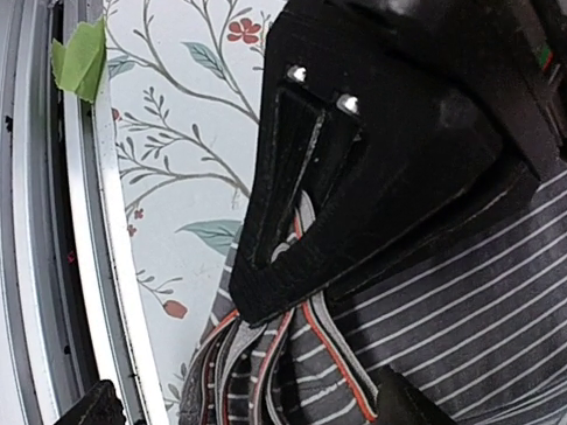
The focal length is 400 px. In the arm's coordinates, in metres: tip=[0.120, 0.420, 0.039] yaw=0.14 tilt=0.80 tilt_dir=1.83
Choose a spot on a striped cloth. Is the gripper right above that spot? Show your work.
Striped cloth: pixel (497, 326)
Going straight down, the gripper lands at: (261, 385)
Gap right in the picture ≈ 0.084 m
Gap up in the picture ≈ 0.011 m
Picture right, in the arm's axes = (cos(yaw), sin(yaw)) = (cos(0.14), sin(0.14)) = (0.990, 0.140)
Picture up, in the arm's axes = (-sin(yaw), cos(yaw)) = (-0.140, 0.990)
Move = gap right × picture right + gap up × picture up = 0.084 × (0.990, 0.140) + 0.011 × (-0.140, 0.990) = (0.082, 0.023) m
New position = tip + move = (0.120, 0.420) + (0.082, 0.023) = (0.202, 0.443) m
Distance to move = √(0.082² + 0.023²) = 0.085 m
Lined up (within 0.02 m)? 0.085 ≥ 0.02, so no
